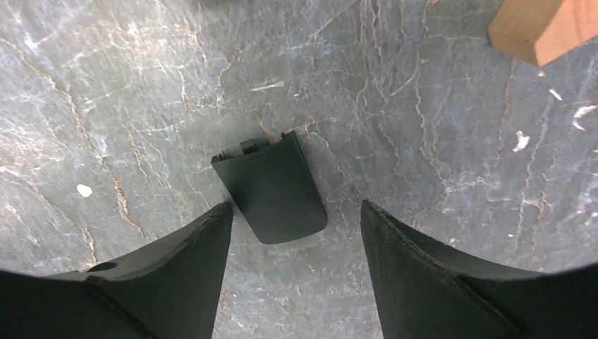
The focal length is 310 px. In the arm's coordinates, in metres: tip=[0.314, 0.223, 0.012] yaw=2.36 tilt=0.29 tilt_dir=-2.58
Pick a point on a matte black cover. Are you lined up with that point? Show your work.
Matte black cover: at (266, 178)
Spot straight below the gripper: (294, 205)
Offset right in the picture: about -0.013 m
Offset up in the picture: about 0.018 m
Picture right, in the arm's axes = (cos(yaw), sin(yaw)) = (cos(2.36), sin(2.36)) = (-0.710, 0.704)
Picture up, in the arm's axes = (-sin(yaw), cos(yaw)) = (-0.704, -0.710)
Move = offset right * picture right + offset up * picture up = -0.013 * (-0.710, 0.704) + 0.018 * (-0.704, -0.710) = (-0.003, -0.022) m
New position = tip + move = (0.314, 0.223) + (-0.003, -0.022) = (0.311, 0.201) m
Distance to move = sqrt((-0.003)^2 + (-0.022)^2) = 0.022 m
Lined up (within 0.02 m)? 0.022 >= 0.02, so no
